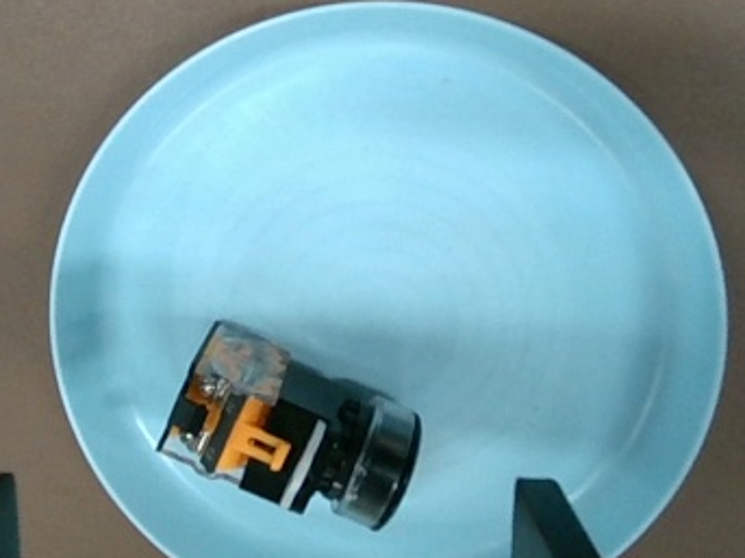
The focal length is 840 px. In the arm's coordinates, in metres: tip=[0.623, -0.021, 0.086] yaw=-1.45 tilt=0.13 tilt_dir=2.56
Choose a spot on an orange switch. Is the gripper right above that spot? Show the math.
Orange switch: pixel (292, 430)
Spot straight below the gripper: (299, 390)
Offset right in the picture ≈ -0.001 m
Offset up in the picture ≈ -0.009 m
Picture right, in the arm's axes = (cos(yaw), sin(yaw)) = (cos(-1.45), sin(-1.45)) = (0.121, -0.993)
Picture up, in the arm's axes = (-sin(yaw), cos(yaw)) = (0.993, 0.121)
Move = offset right * picture right + offset up * picture up = -0.001 * (0.121, -0.993) + (-0.009) * (0.993, 0.121) = (-0.009, 0.000) m
Target = tip + move = (0.623, -0.021) + (-0.009, 0.000) = (0.614, -0.021) m
Distance to move = sqrt((-0.009)^2 + 0.000^2) = 0.009 m
Lined up (within 0.02 m)? 0.009 < 0.02, so yes
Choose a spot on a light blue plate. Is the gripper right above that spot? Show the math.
Light blue plate: pixel (487, 216)
Spot straight below the gripper: (299, 390)
Offset right in the picture ≈ 0.052 m
Offset up in the picture ≈ 0.044 m
Picture right, in the arm's axes = (cos(yaw), sin(yaw)) = (cos(-1.45), sin(-1.45)) = (0.121, -0.993)
Picture up, in the arm's axes = (-sin(yaw), cos(yaw)) = (0.993, 0.121)
Move = offset right * picture right + offset up * picture up = 0.052 * (0.121, -0.993) + 0.044 * (0.993, 0.121) = (0.050, -0.046) m
Target = tip + move = (0.623, -0.021) + (0.050, -0.046) = (0.673, -0.067) m
Distance to move = sqrt(0.050^2 + (-0.046)^2) = 0.068 m
Lined up (within 0.02 m)? 0.068 >= 0.02, so no
